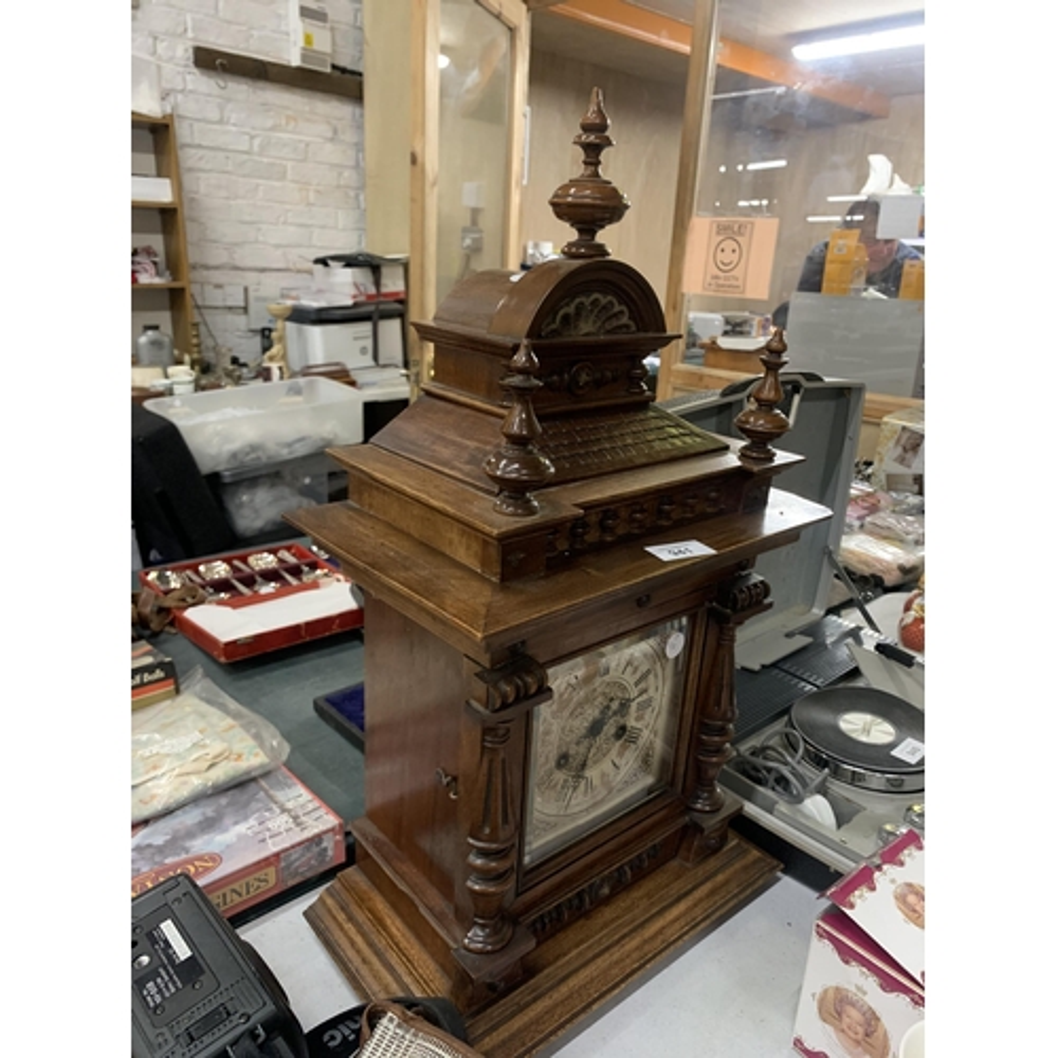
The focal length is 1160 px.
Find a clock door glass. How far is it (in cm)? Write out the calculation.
Location: (604, 735)
Edges: (532, 862), (676, 618)
Size in pixels = √((676 - 532)² + (862 - 618)²) = 283 px
Physical size ≈ 19.3 cm
Distance from the camera = focal length × physical size / size in pixels = 1160 × 19.3 / 283 = 79.1 cm
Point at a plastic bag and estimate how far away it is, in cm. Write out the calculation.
Location: (197, 748)
Edges: (132, 775), (265, 720)
Size in pixels = √((265 - 132)² + (775 - 720)²) = 144 px
Physical size ≈ 11.6 cm
Distance from the camera = focal length × physical size / size in pixels = 1160 × 11.6 / 144 = 93.4 cm
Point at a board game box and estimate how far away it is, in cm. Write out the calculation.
Location: (242, 843)
Edges: (132, 862), (343, 826)
Size in pixels = √((343 - 132)² + (862 - 826)²) = 214 px
Physical size ≈ 15.8 cm
Distance from the camera = focal length × physical size / size in pixels = 1160 × 15.8 / 214 = 85.6 cm
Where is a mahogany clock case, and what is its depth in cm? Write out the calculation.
Location: (551, 650)
Edges: (508, 1048), (593, 100)
Size in pixels = √((593 - 508)² + (1048 - 100)²) = 952 px
Physical size ≈ 62.0 cm
Distance from the camera = focal length × physical size / size in pixels = 1160 × 62.0 / 952 = 75.5 cm
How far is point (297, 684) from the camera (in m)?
1.09
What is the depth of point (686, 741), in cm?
85.5
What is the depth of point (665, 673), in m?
0.82
